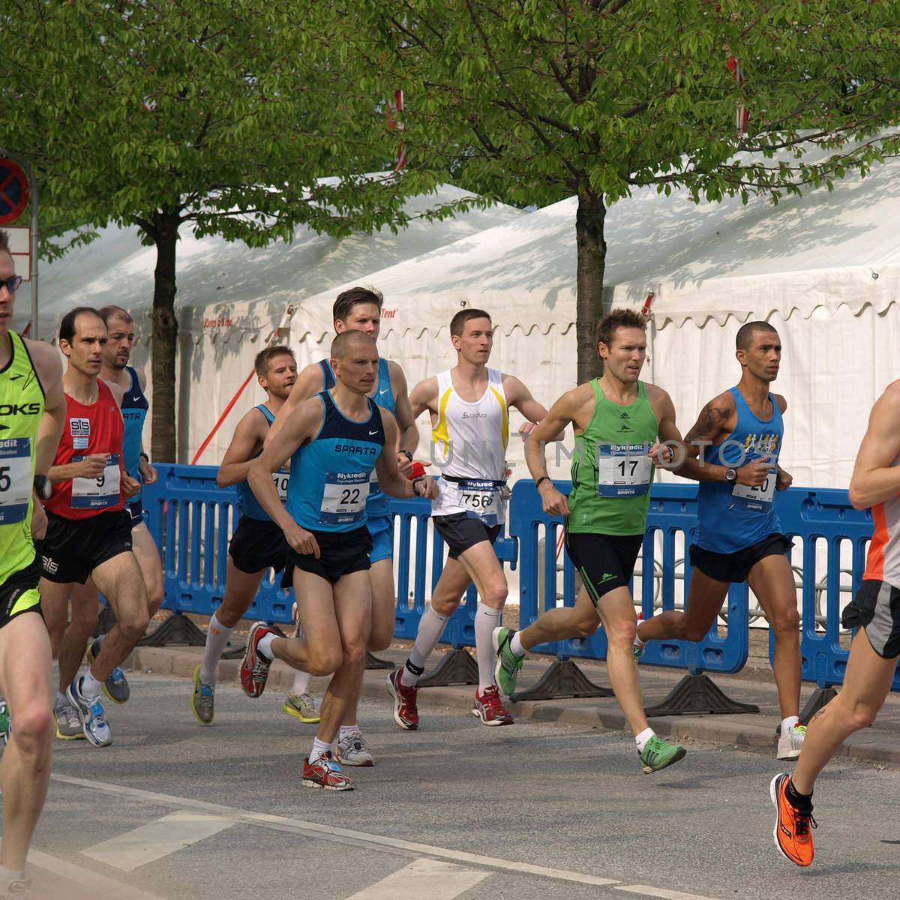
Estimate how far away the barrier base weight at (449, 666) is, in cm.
2157.8
